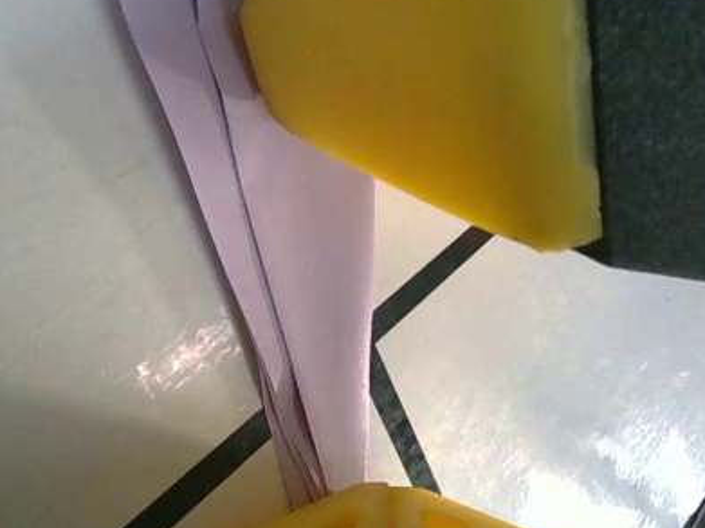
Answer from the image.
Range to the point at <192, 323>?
Somewhere near 7.7 cm.
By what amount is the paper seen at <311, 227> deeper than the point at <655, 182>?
It's 2.9 cm farther away.
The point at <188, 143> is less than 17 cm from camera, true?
Yes.
